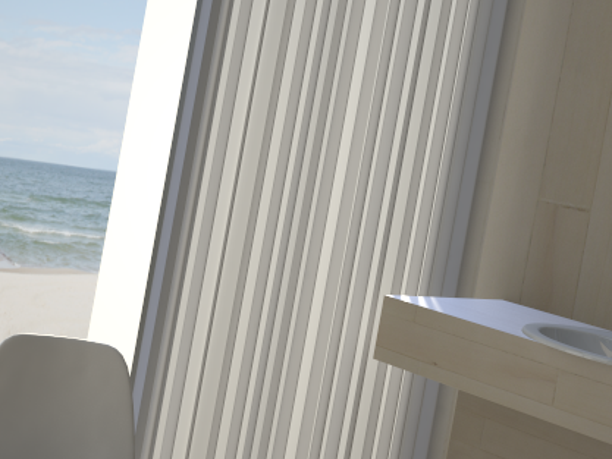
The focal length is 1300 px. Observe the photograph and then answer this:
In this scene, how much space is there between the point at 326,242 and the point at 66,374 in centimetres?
97

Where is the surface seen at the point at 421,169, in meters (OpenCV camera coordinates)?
(0.33, -0.17, 3.66)

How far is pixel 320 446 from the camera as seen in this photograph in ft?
11.8

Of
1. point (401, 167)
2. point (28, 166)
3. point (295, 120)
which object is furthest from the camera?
point (28, 166)

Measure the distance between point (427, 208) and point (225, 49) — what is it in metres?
0.88

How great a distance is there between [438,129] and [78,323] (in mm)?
10678

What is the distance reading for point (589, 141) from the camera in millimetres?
3752

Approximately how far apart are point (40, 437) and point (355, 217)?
1151mm

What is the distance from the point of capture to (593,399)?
309 cm

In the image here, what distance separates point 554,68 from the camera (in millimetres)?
3849

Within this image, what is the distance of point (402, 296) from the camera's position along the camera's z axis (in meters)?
3.59

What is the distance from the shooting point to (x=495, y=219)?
13.0 feet

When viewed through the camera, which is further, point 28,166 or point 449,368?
point 28,166

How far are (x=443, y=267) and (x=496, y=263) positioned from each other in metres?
0.23

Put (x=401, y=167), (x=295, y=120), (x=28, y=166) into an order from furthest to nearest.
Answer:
1. (x=28, y=166)
2. (x=401, y=167)
3. (x=295, y=120)

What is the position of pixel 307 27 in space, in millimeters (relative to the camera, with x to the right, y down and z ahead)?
(4, -514, 3267)

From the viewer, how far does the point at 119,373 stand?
9.05 feet

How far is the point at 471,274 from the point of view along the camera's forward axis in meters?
3.92

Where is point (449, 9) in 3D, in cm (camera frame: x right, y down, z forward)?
(40, -62, 362)

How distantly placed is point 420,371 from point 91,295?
10.8 metres

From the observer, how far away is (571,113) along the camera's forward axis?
3797 mm

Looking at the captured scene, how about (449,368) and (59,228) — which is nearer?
(449,368)
